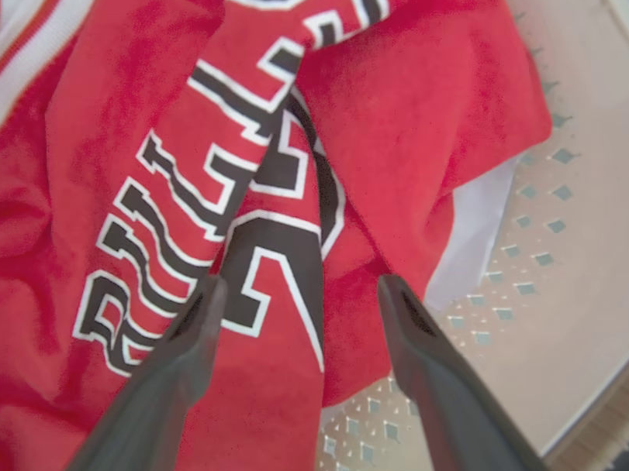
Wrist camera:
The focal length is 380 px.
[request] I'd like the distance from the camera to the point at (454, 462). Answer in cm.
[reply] About 6.3 cm.
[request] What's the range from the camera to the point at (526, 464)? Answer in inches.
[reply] About 2.2 in.
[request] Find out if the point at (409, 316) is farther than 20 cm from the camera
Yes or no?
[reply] No.
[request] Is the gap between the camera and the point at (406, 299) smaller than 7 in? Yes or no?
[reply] Yes.
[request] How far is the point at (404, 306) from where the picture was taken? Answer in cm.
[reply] About 9.2 cm.
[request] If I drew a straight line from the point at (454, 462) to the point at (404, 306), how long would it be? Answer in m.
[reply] About 0.036 m.
